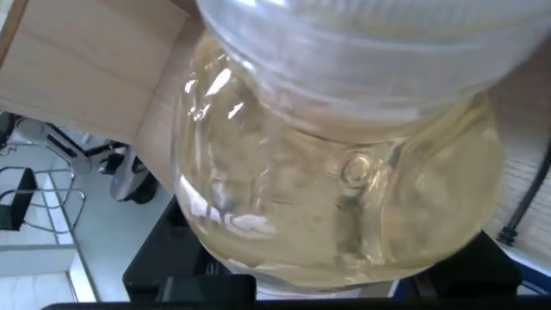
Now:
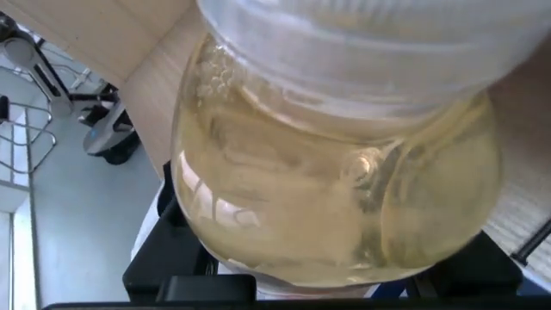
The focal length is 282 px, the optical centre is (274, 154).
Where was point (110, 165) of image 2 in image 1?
[139, 205]
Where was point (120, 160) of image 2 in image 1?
[147, 198]
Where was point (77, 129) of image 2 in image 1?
[100, 181]
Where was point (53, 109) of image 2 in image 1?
[75, 169]
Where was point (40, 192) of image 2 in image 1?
[85, 245]
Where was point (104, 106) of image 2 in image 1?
[118, 152]
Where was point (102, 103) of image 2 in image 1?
[116, 151]
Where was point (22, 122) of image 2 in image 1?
[50, 187]
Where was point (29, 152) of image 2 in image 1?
[64, 212]
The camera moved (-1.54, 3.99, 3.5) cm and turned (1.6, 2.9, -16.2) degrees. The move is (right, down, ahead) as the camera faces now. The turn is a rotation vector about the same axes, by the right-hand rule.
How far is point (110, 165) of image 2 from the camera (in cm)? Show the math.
Match in image 1: (139, 205)
Lens distortion: small
Without the rotation = (139, 205) rotated by (-1.6, -2.9, 16.2) degrees = (110, 172)
Disparity in y = 172 - 165 = 7 px, too small to triangulate
Estimated depth ~ 172.1 cm
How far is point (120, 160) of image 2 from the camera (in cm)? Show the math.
Match in image 1: (147, 198)
Lens distortion: small
Without the rotation = (147, 198) rotated by (-1.6, -2.9, 16.2) degrees = (121, 167)
Disparity in y = 167 - 160 = 7 px, too small to triangulate
Estimated depth ~ 157.9 cm
